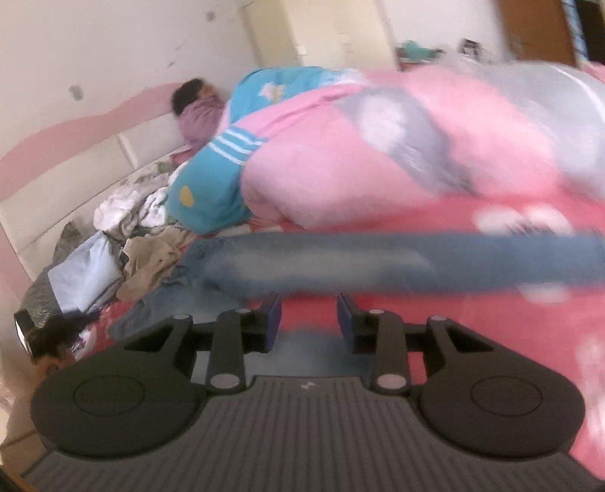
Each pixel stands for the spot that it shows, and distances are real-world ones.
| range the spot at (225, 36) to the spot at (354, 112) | 179.3 centimetres. |
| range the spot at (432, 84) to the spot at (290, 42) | 185.2 centimetres. |
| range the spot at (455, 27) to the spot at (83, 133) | 262.2 centimetres. |
